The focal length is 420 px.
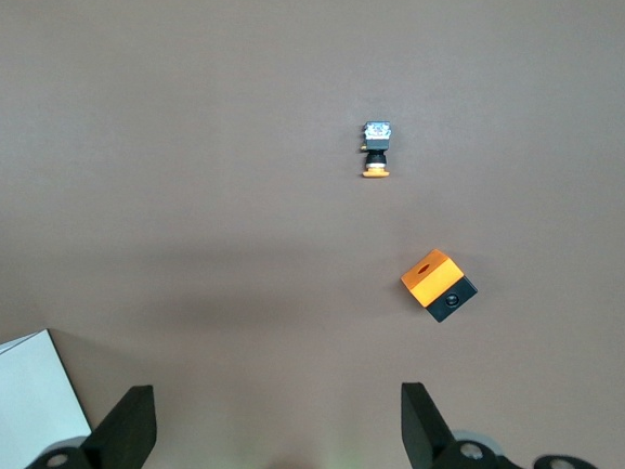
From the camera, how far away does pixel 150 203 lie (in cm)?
64.9

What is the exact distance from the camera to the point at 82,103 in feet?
2.06

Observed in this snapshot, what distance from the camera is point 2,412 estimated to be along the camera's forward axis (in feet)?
1.79

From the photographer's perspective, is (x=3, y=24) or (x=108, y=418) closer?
(x=108, y=418)

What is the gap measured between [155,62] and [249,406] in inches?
22.24

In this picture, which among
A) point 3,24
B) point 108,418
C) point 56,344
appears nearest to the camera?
point 108,418

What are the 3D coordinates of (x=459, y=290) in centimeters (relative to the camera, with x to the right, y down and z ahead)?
(20.4, 7.8, 58.1)

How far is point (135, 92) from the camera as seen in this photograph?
62.4 centimetres

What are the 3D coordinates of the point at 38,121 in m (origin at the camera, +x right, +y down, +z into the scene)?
(-0.421, -0.173, 0.634)

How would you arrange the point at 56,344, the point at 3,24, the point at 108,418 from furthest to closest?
the point at 56,344 > the point at 3,24 > the point at 108,418

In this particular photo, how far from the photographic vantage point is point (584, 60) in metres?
0.60

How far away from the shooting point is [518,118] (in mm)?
617

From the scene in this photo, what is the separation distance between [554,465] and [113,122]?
2.238 feet

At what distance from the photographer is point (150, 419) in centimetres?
14.8

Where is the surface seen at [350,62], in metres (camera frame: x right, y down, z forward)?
(0.055, -0.250, 0.611)

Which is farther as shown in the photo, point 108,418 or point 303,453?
point 303,453

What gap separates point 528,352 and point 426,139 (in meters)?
0.38

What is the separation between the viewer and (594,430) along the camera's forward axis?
0.69 metres

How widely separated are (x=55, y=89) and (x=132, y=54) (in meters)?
0.13

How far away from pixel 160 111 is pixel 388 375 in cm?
54.7

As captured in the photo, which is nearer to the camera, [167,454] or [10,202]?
[10,202]

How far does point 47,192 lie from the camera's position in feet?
2.13

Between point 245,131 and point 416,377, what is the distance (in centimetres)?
47.5
